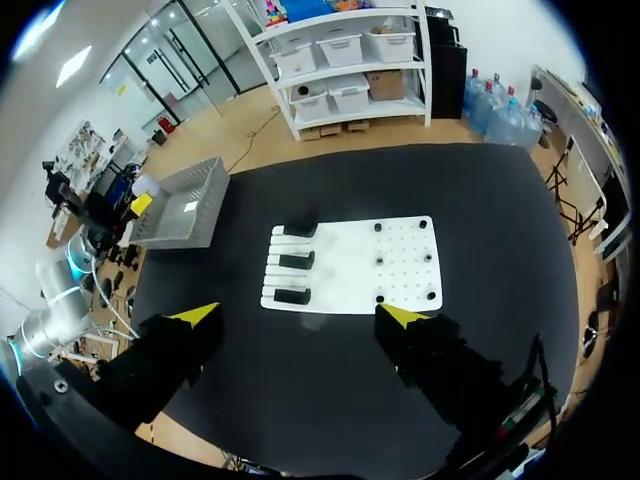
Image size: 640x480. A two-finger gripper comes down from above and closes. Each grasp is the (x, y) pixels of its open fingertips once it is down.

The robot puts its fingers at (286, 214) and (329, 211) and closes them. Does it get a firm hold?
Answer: No

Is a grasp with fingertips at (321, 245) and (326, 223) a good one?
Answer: No

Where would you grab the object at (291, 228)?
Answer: [[302, 251], [309, 216]]

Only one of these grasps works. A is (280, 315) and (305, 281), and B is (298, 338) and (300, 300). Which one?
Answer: A

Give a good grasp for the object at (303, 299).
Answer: [[296, 311], [298, 286]]

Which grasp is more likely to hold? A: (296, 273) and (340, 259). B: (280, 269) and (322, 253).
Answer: B

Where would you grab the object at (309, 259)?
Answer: [[299, 275], [301, 253]]

